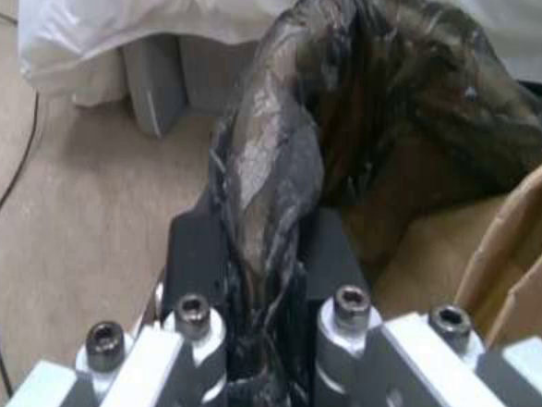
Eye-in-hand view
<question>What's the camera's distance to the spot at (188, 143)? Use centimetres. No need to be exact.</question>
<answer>87 centimetres</answer>
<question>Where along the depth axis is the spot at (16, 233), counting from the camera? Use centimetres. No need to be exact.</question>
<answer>75 centimetres</answer>
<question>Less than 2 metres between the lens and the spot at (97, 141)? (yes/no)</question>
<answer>yes</answer>
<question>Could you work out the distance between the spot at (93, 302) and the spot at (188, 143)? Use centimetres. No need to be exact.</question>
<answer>31 centimetres</answer>
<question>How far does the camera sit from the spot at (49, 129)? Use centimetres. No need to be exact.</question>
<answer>91 centimetres</answer>
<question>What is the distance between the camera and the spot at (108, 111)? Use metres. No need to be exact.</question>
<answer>0.94 metres</answer>
